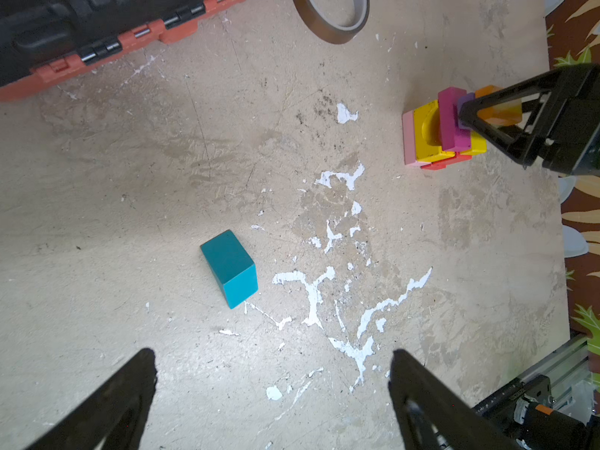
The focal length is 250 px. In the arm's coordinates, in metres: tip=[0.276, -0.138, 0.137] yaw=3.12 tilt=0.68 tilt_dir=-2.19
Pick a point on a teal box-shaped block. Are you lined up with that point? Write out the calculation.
Teal box-shaped block: at (230, 263)
Where the gripper would land, going straight down: (206, 300)
Gap right in the picture ≈ 0.013 m
Gap up in the picture ≈ 0.029 m
Picture right, in the arm's axes = (cos(yaw), sin(yaw)) = (cos(3.12), sin(3.12)) = (-1.000, 0.022)
Picture up, in the arm's axes = (-sin(yaw), cos(yaw)) = (-0.022, -1.000)
Move = gap right × picture right + gap up × picture up = 0.013 × (-1.000, 0.022) + 0.029 × (-0.022, -1.000) = (-0.014, -0.029) m
New position = tip + move = (0.276, -0.138) + (-0.014, -0.029) = (0.262, -0.167) m
Distance to move = √((-0.014)² + (-0.029)²) = 0.032 m
Lined up (within 0.02 m)? 0.032 ≥ 0.02, so no
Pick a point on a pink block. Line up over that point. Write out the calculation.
Pink block: at (455, 136)
Where the gripper would land, going straight down: (206, 300)
Gap right in the picture ≈ 0.242 m
Gap up in the picture ≈ 0.147 m
Picture right, in the arm's axes = (cos(yaw), sin(yaw)) = (cos(3.12), sin(3.12)) = (-1.000, 0.022)
Picture up, in the arm's axes = (-sin(yaw), cos(yaw)) = (-0.022, -1.000)
Move = gap right × picture right + gap up × picture up = 0.242 × (-1.000, 0.022) + 0.147 × (-0.022, -1.000) = (-0.245, -0.142) m
New position = tip + move = (0.276, -0.138) + (-0.245, -0.142) = (0.031, -0.280) m
Distance to move = √((-0.245)² + (-0.142)²) = 0.283 m
Lined up already (within 0.02 m)? 0.283 ≥ 0.02, so no
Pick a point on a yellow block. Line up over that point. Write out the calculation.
Yellow block: at (428, 143)
Where the gripper would land, going straight down: (206, 300)
Gap right in the picture ≈ 0.240 m
Gap up in the picture ≈ 0.150 m
Picture right, in the arm's axes = (cos(yaw), sin(yaw)) = (cos(3.12), sin(3.12)) = (-1.000, 0.022)
Picture up, in the arm's axes = (-sin(yaw), cos(yaw)) = (-0.022, -1.000)
Move = gap right × picture right + gap up × picture up = 0.240 × (-1.000, 0.022) + 0.150 × (-0.022, -1.000) = (-0.243, -0.145) m
New position = tip + move = (0.276, -0.138) + (-0.243, -0.145) = (0.033, -0.283) m
Distance to move = √((-0.243)² + (-0.145)²) = 0.283 m
Lined up already (within 0.02 m)? 0.283 ≥ 0.02, so no
